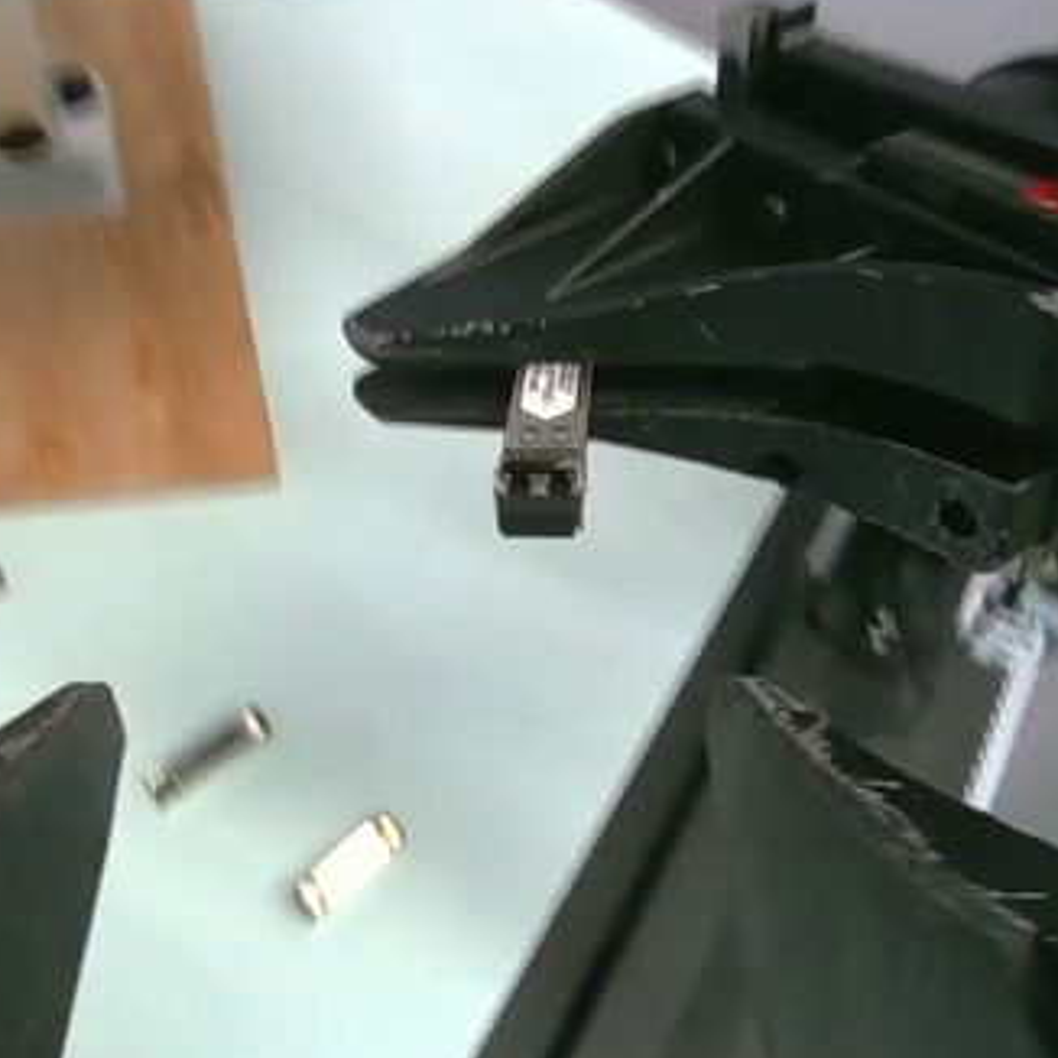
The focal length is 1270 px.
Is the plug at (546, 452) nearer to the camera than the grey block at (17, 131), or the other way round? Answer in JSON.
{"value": "plug"}
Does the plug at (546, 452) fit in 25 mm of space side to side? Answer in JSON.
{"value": true}
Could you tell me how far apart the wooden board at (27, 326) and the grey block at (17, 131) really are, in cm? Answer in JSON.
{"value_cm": 9.5}
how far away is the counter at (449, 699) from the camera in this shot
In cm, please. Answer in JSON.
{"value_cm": 60.2}
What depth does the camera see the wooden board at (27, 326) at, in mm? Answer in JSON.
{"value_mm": 639}
